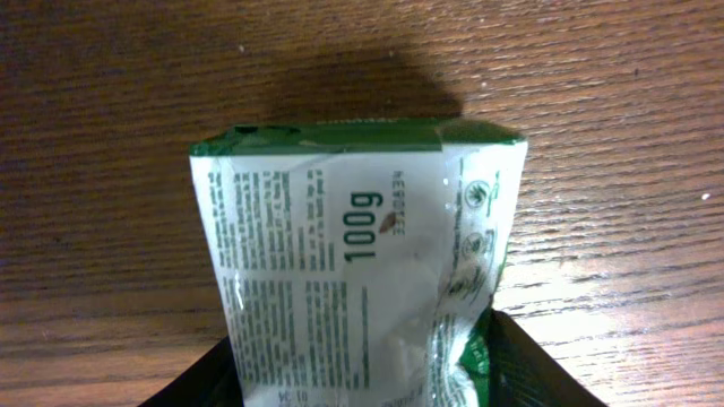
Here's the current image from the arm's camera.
In the end effector's own frame, reaching the green-and-white packet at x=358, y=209 takes a move of 0 centimetres right, 5 centimetres up and 2 centimetres back.
